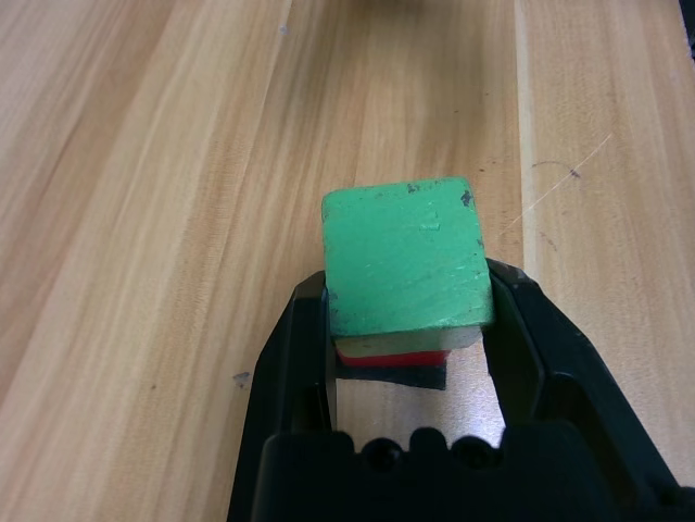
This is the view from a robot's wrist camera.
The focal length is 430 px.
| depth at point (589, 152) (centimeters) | 21.1 |
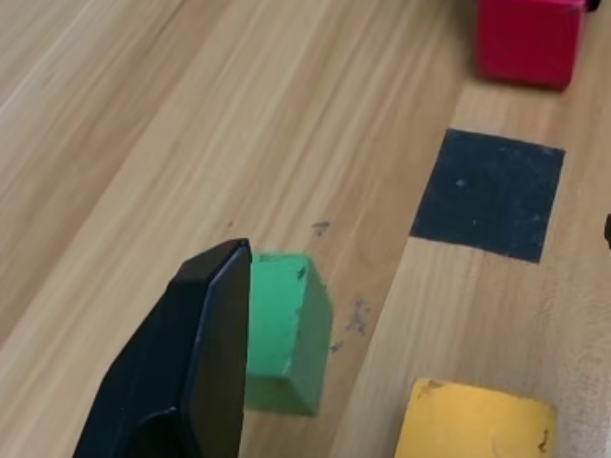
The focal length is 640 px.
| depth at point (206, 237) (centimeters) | 26.4 |
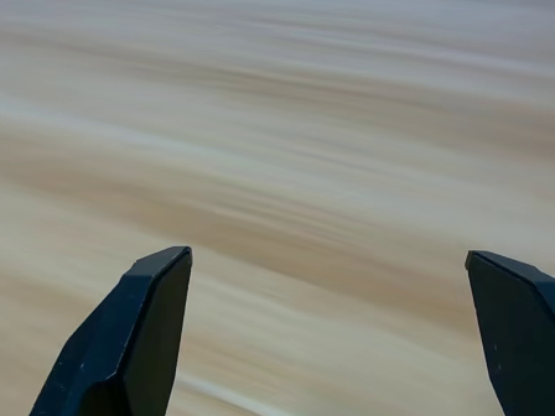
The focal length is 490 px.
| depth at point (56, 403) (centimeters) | 7.3 |
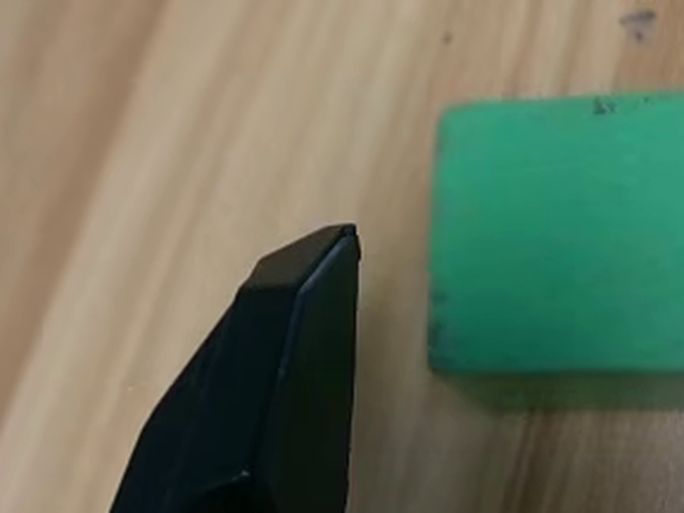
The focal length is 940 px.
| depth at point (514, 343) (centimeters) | 12.6 |
